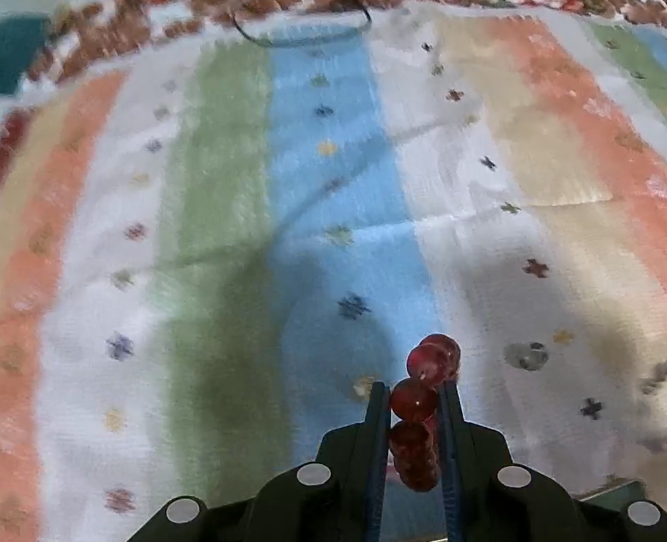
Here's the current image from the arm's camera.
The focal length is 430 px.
From the camera, how far is the point at (372, 317)? No need to be exact. Reply in plain English. In camera coordinates, the point at (372, 317) has a depth of 12 inches.
How much farther into the scene does the point at (339, 51) lie than the point at (364, 220)? No need to be exact. Reply in plain English. Relative to the camera, the point at (339, 51) is deeper than the point at (364, 220) by 6 inches.
Give me the depth of the point at (344, 54). No need to be exact. Reply in plain English. Relative to the camera, the point at (344, 54) sits at a depth of 19 inches.
The point at (488, 202) is how far from the camera? No need to be exact. Reply in plain English. In camera coordinates, the point at (488, 202) has a depth of 13 inches.
Give me the direct distance from the point at (344, 54) to the point at (374, 300). No need to be exact. Reply in plain English. The real-world distance between the point at (344, 54) and the point at (374, 300) is approximately 14 inches.
farther from camera: the point at (374, 300) or the point at (552, 473)? Reply in plain English. Ranking the point at (374, 300) and the point at (552, 473) by depth, the farther comes out as the point at (374, 300).
Checking: how far is the point at (488, 202) from the point at (552, 473)? No need to be exact. Reply in plain English. The estimated distance from the point at (552, 473) to the point at (488, 202) is 9 inches.
